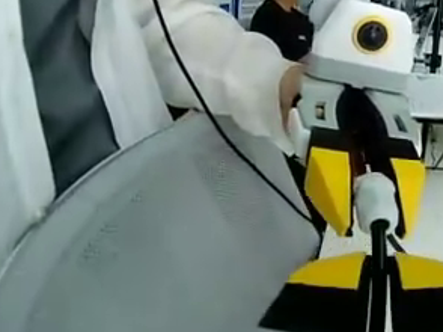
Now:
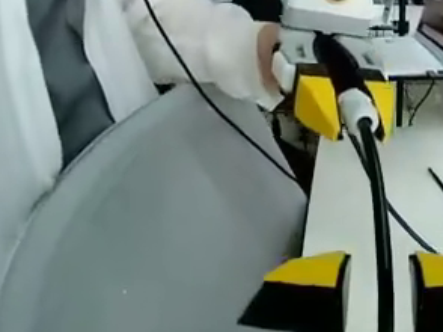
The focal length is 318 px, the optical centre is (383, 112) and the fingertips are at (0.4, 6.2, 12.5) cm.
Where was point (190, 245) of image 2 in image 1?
[191, 284]
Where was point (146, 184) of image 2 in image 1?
[148, 219]
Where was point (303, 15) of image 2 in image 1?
[330, 65]
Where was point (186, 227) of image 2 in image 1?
[187, 265]
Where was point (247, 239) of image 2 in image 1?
[253, 280]
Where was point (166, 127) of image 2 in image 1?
[175, 159]
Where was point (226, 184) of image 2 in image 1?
[235, 223]
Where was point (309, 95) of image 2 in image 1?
[320, 177]
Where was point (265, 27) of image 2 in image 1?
[290, 69]
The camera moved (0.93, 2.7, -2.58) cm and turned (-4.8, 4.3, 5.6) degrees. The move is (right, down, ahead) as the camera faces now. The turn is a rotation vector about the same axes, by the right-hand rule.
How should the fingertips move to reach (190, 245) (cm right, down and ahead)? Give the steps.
In image 1: (191, 284)
Lens distortion: too large to triangulate
Depth by eye ≈ 23.6 cm
Right of the camera ≈ -17.9 cm
Down from the camera ≈ 12.3 cm
Offset = (right, down, depth) − fingertips = (-17.9, 12.3, 23.6) − (0.4, 6.2, 12.5) = (-18.3, 6.1, 11.1) cm
Would the fingertips close on that exact spot? no
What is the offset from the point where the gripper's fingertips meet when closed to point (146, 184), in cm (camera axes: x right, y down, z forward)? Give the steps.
In image 1: (148, 219)
Lens distortion: too large to triangulate
Depth by eye ≈ 21.2 cm
Right of the camera ≈ -20.3 cm
Down from the camera ≈ 6.2 cm
Offset = (right, down, depth) − fingertips = (-20.3, 6.2, 21.2) − (0.4, 6.2, 12.5) = (-20.7, 0.0, 8.7) cm
Would the fingertips close on that exact spot? no
